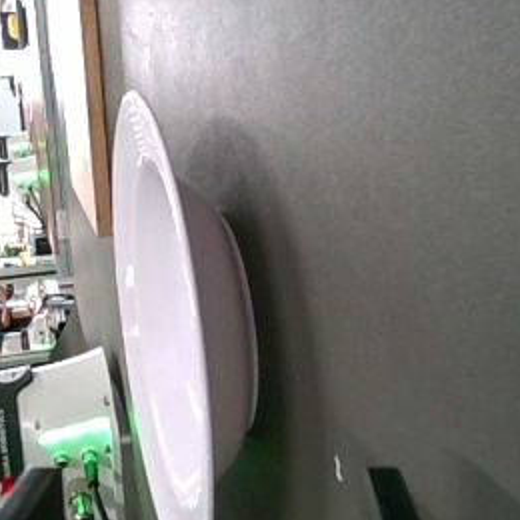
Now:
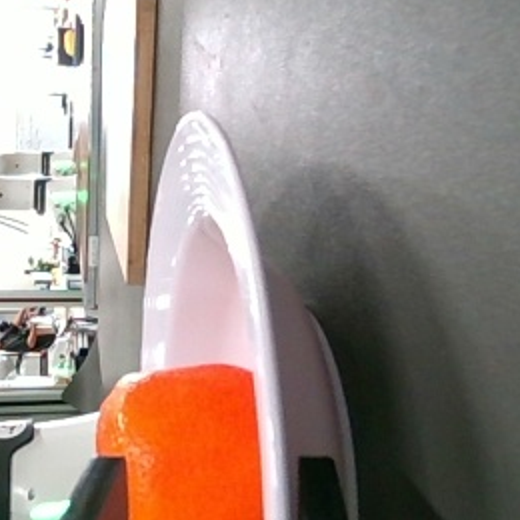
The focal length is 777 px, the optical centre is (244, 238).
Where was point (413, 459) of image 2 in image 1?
[272, 273]
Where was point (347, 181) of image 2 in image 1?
[228, 123]
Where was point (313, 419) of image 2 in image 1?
[216, 259]
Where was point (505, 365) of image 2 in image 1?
[297, 204]
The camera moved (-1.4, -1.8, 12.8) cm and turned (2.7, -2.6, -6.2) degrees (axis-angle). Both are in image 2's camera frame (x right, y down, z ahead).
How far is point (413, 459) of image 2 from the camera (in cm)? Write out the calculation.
In image 1: (272, 273)
Lens distortion: small
Without the rotation = (272, 273) rotated by (-2.7, 2.6, 6.2) degrees = (302, 315)
Parallax in y = 315 - 459 = -144 px
Pixels from centre = 315 - 238 = 77 px
Depth = (focal length · move down - pixels from centre · move ahead) / parallax = (777 · (-1.8) - 77 · 12.8) / (-144) = (-1398.6 - 985.6) / (-144) = -2384.2 / (-144) = 16.6 cm
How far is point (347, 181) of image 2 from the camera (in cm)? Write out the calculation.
In image 1: (228, 123)
Lens distortion: small
Without the rotation = (228, 123) rotated by (-2.7, 2.6, 6.2) degrees = (274, 161)
Parallax in x = 274 - 347 = -73 px
Pixels from centre = 274 - 244 = 30 px
Depth = (focal length · move right - pixels from centre · move ahead) / parallax = (777 · (-1.4) - 30 · 12.8) / (-73) = (-1087.8 - 384) / (-73) = -1471.8 / (-73) = 20.2 cm
